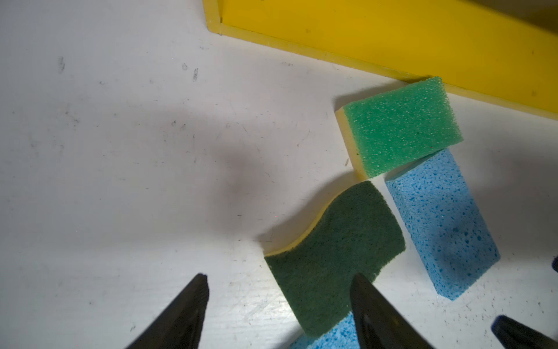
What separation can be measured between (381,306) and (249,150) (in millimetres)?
136

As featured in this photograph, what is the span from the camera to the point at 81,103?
153 mm

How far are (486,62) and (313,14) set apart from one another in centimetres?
21.6

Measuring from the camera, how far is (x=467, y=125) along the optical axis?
228mm

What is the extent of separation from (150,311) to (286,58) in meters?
0.230

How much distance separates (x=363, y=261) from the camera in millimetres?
161

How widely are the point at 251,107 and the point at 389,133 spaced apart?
0.424ft

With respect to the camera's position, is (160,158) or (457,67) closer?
(160,158)

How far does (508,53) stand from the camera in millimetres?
237

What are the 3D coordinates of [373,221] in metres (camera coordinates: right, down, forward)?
(0.080, 0.040, 0.165)

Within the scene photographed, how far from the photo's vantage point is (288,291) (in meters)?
0.147

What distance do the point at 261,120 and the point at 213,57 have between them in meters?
0.068

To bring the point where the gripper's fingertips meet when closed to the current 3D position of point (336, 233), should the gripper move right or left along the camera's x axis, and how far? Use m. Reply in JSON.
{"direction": "right", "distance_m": 0.048}

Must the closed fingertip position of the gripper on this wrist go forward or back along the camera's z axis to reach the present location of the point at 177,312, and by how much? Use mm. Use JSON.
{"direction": "back", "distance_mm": 24}

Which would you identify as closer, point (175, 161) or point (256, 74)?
point (175, 161)

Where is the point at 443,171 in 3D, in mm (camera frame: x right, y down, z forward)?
(166, 1, 197)

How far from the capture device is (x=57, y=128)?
14.8 cm

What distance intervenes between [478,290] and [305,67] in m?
0.283

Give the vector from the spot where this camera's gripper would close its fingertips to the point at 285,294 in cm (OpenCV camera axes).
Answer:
(0.7, 3.6, 5.3)

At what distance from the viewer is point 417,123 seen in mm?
189

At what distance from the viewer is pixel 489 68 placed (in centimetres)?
22.8

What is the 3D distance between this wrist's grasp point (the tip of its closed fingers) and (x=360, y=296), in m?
0.038

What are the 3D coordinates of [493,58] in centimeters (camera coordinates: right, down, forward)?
(25.5, -12.4, 23.1)

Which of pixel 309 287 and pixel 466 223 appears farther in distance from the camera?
pixel 466 223

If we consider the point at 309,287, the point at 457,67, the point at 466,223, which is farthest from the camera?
the point at 457,67

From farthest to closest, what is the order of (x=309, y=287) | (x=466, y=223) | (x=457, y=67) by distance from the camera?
1. (x=457, y=67)
2. (x=466, y=223)
3. (x=309, y=287)

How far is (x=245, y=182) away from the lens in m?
0.171
